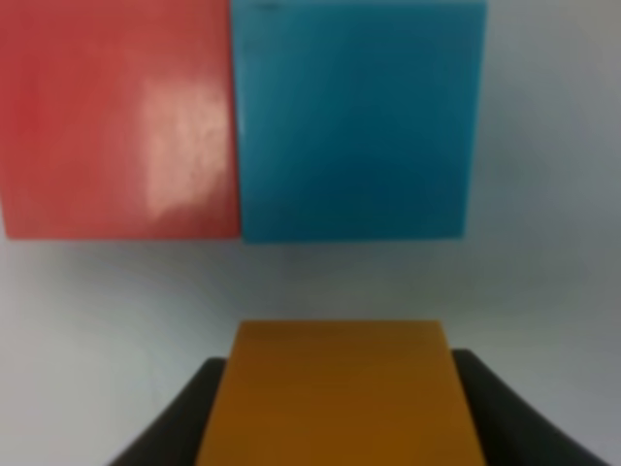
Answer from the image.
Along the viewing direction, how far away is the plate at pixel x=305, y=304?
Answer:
This image doesn't seem to have a plate in it.
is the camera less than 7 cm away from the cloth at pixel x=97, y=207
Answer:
I'd need a view that shows the cloth, and this one doesn't.
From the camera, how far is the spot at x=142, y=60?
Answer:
9.5 cm.
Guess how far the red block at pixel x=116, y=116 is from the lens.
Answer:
9.7 cm.
